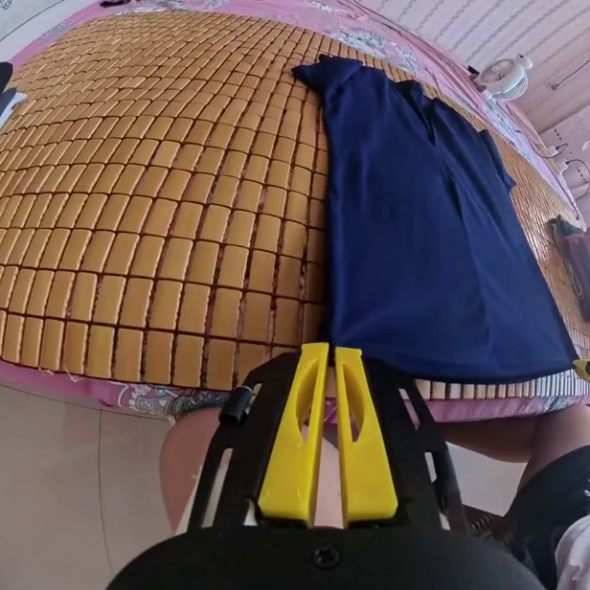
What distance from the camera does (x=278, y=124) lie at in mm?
381

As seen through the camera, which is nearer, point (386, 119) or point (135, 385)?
point (135, 385)

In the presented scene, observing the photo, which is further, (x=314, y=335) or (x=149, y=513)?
(x=149, y=513)

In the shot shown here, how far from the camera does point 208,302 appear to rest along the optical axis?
0.850ft

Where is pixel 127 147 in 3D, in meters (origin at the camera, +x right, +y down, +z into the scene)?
(-0.223, -0.201, 0.299)

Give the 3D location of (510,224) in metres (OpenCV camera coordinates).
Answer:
(0.501, -0.194, 0.507)

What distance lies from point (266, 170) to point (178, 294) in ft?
0.643

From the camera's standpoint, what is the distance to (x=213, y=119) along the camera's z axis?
1.147ft

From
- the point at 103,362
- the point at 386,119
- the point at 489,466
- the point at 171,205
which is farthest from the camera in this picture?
the point at 489,466

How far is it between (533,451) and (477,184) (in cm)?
72.7

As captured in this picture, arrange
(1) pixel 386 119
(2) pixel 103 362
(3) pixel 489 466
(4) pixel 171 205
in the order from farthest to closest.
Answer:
1. (3) pixel 489 466
2. (1) pixel 386 119
3. (4) pixel 171 205
4. (2) pixel 103 362

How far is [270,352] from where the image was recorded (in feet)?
0.844

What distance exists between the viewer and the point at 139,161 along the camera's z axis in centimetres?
29.6

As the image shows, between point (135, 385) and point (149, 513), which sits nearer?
point (135, 385)

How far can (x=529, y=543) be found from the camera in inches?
8.68

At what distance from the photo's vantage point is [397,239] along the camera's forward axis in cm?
35.8

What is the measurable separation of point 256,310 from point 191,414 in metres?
0.124

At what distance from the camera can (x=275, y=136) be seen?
36.7 centimetres

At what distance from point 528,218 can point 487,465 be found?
1319 mm

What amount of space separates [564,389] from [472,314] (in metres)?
0.415

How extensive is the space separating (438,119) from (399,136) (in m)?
0.247

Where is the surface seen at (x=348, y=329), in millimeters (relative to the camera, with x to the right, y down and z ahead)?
(57, 37, 284)

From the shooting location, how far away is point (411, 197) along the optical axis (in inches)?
15.91
